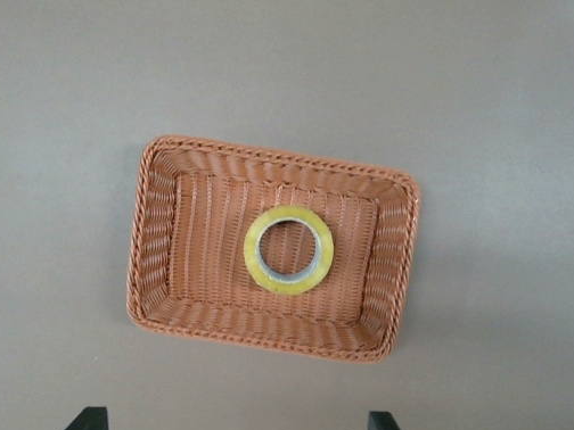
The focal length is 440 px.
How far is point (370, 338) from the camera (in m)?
0.58
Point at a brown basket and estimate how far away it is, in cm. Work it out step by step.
Position in the image: (203, 190)
Edges: (134, 228), (408, 270)
Size in pixels = sqrt((408 - 134)^2 + (270 - 228)^2) = 277 px
Physical size: about 34.4 cm
Distance = focal length * physical size / size in pixels = 440 * 34.4 / 277 = 54.6 cm
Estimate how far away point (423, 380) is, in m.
0.63
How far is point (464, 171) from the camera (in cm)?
59.4
